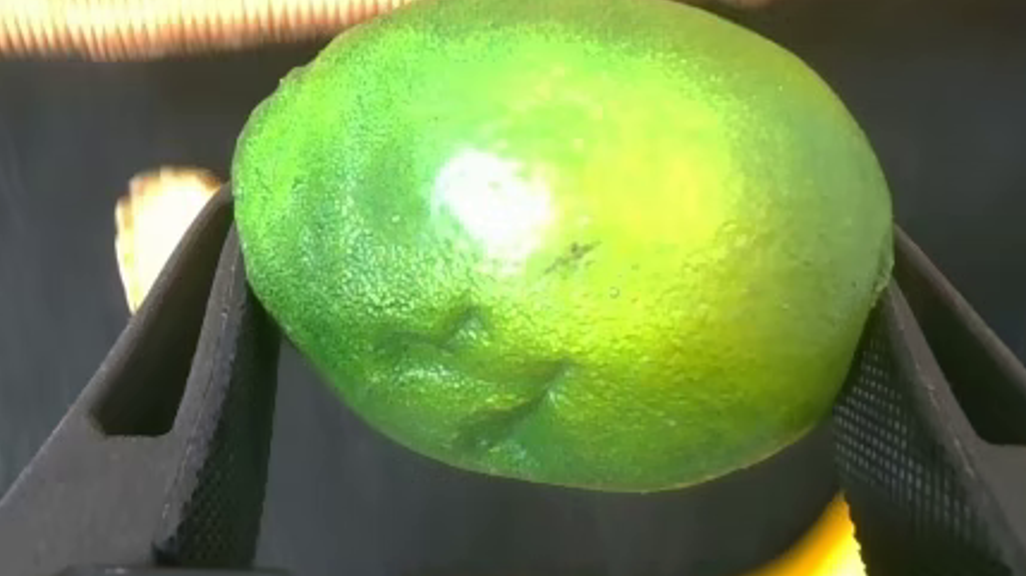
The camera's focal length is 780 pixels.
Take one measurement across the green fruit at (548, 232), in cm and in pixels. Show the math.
Real size: about 8.0 cm
Endpoints: (234, 193), (887, 275)
Size in the image = sqrt((887 - 234)^2 + (275 - 193)^2) = 658 px
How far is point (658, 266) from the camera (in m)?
0.078
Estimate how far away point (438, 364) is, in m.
0.085
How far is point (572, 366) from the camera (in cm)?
8.0
